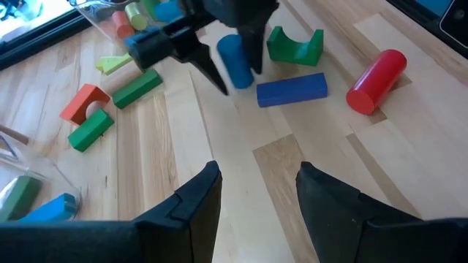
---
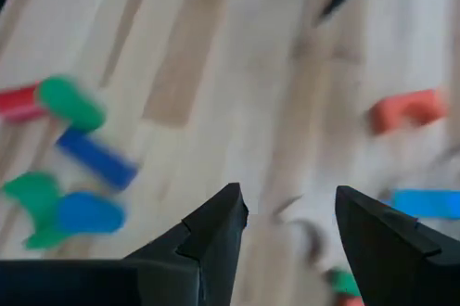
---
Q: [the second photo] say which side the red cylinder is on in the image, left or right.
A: Left.
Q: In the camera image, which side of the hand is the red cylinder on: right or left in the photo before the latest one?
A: Right.
